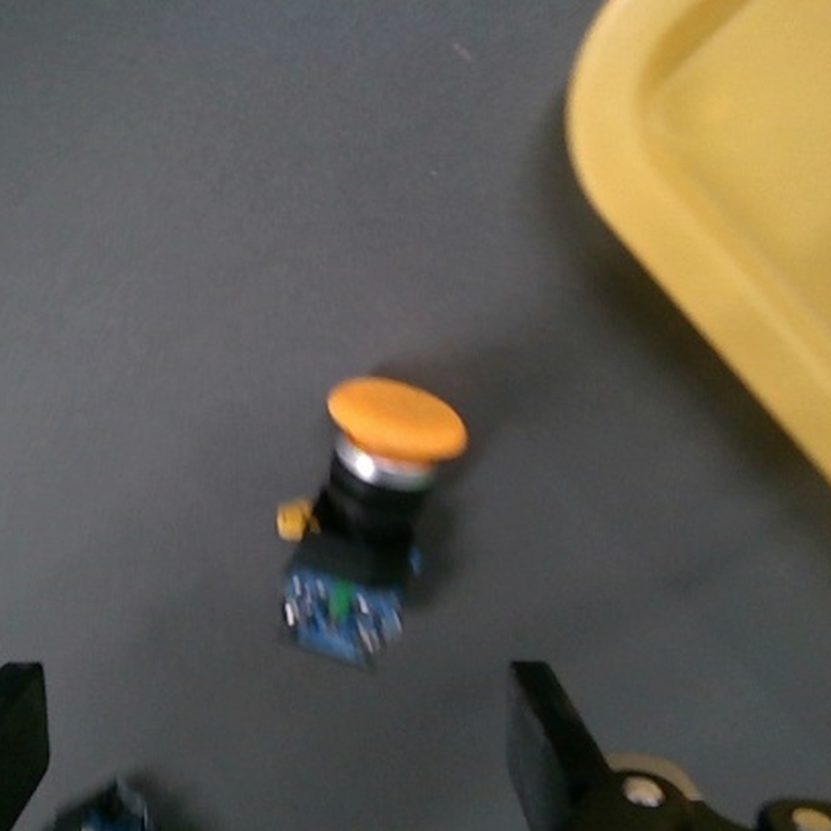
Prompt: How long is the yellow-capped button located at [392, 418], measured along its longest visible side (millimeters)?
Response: Roughly 39 mm.

